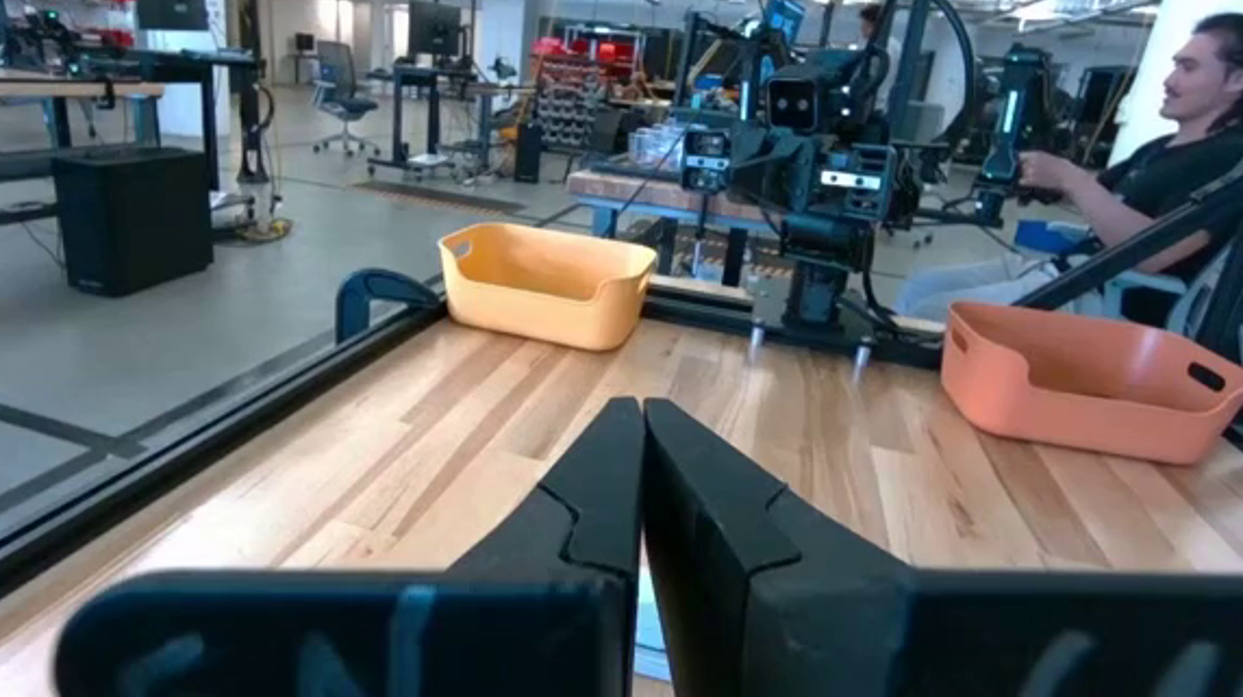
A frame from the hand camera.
How wide does the orange bin @ (566, 276) measure?

approximately 19.1 centimetres

camera to the orange bin @ (566, 276) distance pls

approximately 76.7 centimetres

